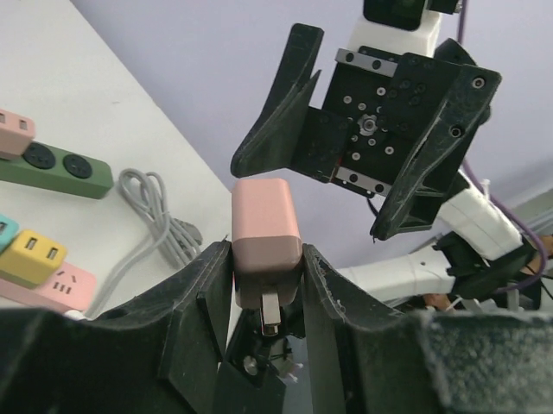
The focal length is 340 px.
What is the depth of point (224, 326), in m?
0.122
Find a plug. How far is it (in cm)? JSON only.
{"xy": [33, 256], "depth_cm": 27.8}
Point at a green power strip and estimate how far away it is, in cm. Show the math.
Pixel: (47, 167)
Endpoints: (53, 190), (61, 149)
Size in the image = sqrt((61 - 53)**2 + (190 - 149)**2) = 42 px
True size ~ 5.2 cm
Distance = focal length * true size / size in the image = 340 * 5.2 / 42 = 42.1 cm
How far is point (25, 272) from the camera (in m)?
0.287
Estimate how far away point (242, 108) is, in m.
0.731
